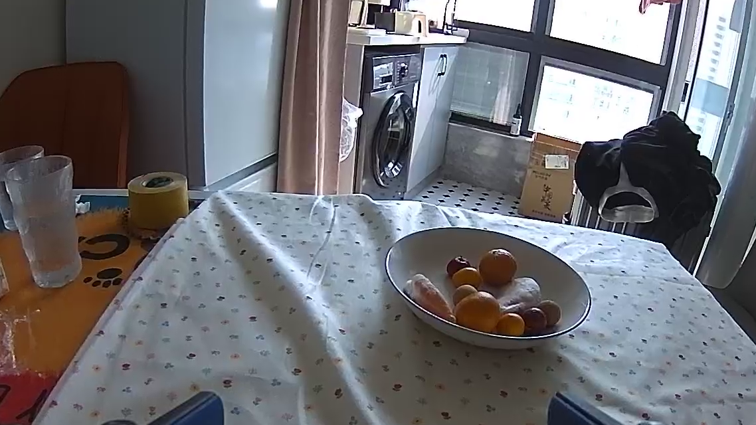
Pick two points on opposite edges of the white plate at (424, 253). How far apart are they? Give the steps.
Real size ≈ 20.2 cm
Edge pixels: (385, 262), (586, 315)
Apparent size = √((586 − 385)² + (315 − 262)²) = 208 px
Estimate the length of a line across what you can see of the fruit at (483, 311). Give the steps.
Real size ≈ 4.0 cm
Edge pixels: (457, 304), (500, 316)
Apparent size = √((500 − 457)² + (316 − 304)²) = 45 px
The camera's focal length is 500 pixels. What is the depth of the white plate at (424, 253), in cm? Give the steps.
Distance from the camera = focal length × real size ÷ apparent size = 500 × 20.2 ÷ 208 = 48.6 cm
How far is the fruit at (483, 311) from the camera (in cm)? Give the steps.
Distance from the camera = focal length × real size ÷ apparent size = 500 × 4.0 ÷ 45 = 44.4 cm
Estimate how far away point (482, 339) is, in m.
0.403
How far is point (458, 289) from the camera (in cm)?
47.5
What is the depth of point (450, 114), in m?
2.949
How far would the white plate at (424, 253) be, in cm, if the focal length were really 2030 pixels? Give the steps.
Distance from the camera = focal length × real size ÷ apparent size = 2030 × 20.2 ÷ 208 = 197.1 cm
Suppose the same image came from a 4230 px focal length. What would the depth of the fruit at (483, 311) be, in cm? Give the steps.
Distance from the camera = focal length × real size ÷ apparent size = 4230 × 4.0 ÷ 45 = 376.0 cm
